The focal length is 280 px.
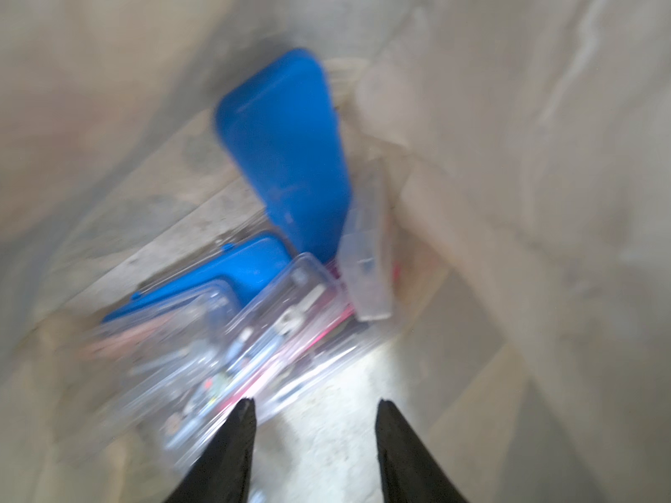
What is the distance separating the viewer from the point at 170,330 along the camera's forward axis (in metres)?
0.18

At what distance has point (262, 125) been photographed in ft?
0.39

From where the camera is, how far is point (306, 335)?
172 mm

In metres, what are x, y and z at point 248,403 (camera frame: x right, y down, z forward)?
(-0.028, 0.045, 0.089)

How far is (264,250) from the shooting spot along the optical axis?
0.610ft

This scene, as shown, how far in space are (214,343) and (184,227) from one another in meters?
0.07

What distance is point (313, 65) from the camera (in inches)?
4.36

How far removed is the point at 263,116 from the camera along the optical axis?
0.377ft

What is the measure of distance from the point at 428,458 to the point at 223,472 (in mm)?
48

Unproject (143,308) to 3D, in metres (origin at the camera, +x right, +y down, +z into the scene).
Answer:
(-0.132, 0.036, 0.186)

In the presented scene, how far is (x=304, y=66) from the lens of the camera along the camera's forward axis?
0.11 meters

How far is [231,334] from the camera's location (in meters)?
0.17

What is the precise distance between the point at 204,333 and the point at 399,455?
14.4 cm

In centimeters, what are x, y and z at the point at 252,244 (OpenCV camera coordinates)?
(-5.6, -0.5, 18.6)

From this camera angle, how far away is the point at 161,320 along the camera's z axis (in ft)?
0.60
